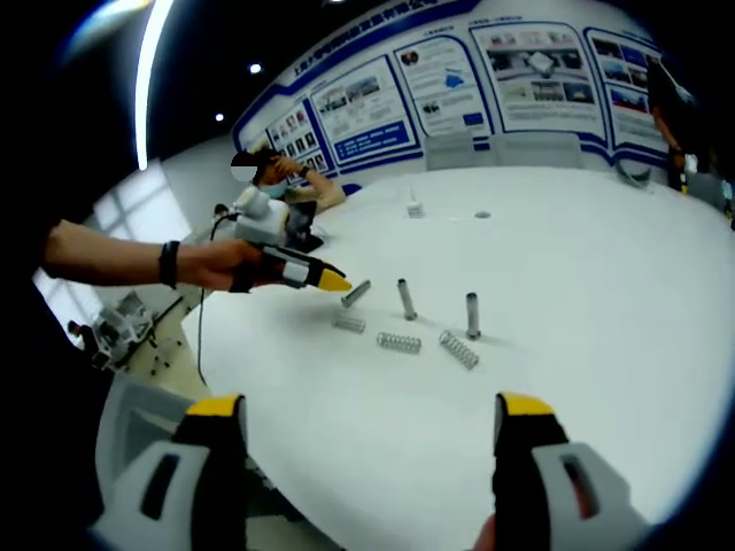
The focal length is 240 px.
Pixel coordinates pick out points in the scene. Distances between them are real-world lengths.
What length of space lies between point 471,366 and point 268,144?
4104 millimetres

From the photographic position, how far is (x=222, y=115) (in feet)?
9.054

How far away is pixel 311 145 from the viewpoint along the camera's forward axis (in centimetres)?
272.6

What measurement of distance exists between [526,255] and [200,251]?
0.471m

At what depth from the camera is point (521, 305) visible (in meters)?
0.253

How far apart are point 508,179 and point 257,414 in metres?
0.892

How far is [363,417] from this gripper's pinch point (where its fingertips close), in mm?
109

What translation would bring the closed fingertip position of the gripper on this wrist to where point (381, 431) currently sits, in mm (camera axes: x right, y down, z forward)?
(6, 72, 67)

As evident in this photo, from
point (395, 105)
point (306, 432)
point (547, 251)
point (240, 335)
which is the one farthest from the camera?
point (395, 105)

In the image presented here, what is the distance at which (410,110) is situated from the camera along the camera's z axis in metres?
1.821

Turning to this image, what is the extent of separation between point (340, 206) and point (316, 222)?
162mm

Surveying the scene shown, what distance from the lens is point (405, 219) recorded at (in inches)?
23.48

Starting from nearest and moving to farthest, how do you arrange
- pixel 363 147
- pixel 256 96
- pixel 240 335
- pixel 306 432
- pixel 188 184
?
1. pixel 306 432
2. pixel 240 335
3. pixel 363 147
4. pixel 256 96
5. pixel 188 184

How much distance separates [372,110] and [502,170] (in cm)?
188.8

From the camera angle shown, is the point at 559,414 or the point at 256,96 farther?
the point at 256,96

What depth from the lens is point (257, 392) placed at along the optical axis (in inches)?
10.78

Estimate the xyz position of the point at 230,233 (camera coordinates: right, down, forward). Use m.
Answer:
(-0.770, -0.281, 1.140)

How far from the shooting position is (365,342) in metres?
0.296

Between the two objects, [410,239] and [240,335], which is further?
[410,239]

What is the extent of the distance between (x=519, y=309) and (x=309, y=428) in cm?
27.3

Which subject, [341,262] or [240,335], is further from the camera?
[341,262]

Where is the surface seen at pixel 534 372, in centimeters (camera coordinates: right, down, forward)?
(15.6, 8.4, 18.1)

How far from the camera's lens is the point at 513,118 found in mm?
1345

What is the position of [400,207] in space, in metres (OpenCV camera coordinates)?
(0.088, -0.234, 0.698)

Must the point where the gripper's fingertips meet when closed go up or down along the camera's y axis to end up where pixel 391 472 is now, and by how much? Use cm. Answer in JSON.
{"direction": "down", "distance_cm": 9.4}

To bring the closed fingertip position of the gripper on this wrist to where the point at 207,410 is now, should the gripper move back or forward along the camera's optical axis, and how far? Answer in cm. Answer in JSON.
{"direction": "back", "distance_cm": 4.8}

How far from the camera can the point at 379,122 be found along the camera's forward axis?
2.070 metres
